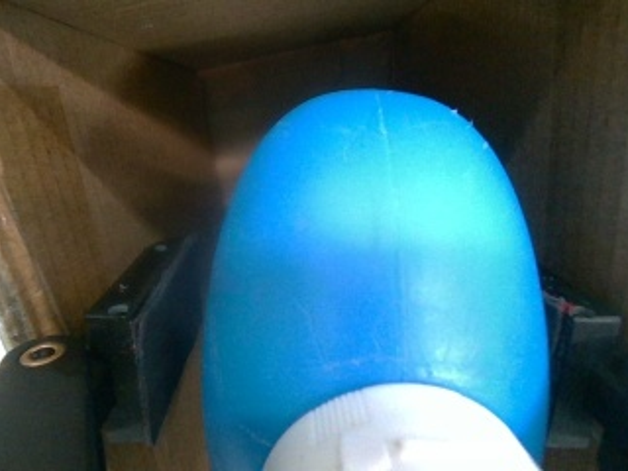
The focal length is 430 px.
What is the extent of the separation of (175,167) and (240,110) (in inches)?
2.64

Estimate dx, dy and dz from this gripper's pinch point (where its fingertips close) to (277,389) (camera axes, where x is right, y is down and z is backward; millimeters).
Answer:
(-8, 16, 51)

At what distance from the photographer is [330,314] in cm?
6.3

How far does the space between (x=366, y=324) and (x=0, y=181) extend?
0.06 metres

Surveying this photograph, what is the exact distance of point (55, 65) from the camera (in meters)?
0.08

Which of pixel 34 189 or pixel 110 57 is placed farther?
pixel 110 57

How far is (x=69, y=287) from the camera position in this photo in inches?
2.67

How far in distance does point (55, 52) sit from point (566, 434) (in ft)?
0.39

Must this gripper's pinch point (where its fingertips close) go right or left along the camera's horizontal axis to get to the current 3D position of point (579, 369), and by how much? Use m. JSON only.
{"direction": "right", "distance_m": 0.041}

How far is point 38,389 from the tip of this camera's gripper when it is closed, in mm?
73

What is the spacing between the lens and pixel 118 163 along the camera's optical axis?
0.11 meters

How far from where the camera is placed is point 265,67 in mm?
202

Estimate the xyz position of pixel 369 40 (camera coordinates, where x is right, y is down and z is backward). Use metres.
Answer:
(0.026, -0.091, -0.200)

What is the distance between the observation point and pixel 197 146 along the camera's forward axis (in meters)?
0.18

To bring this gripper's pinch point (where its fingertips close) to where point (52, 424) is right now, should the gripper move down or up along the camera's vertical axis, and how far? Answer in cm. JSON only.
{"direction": "down", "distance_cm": 1.7}

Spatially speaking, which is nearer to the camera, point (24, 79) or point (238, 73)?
point (24, 79)

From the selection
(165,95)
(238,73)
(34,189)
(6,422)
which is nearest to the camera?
(6,422)

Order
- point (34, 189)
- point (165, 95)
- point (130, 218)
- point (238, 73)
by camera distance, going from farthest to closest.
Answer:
point (238, 73) → point (165, 95) → point (130, 218) → point (34, 189)

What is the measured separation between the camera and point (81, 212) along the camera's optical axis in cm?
8.8

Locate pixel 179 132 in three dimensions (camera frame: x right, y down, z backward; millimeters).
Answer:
(-52, -40, -162)

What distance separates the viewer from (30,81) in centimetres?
7.4

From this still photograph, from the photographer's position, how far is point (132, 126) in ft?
0.39

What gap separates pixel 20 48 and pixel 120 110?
40 mm

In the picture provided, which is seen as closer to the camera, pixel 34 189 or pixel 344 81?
pixel 34 189

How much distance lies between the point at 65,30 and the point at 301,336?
0.08 m

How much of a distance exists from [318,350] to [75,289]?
0.139 feet

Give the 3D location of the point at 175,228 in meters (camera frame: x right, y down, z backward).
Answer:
(-0.048, -0.002, -0.145)
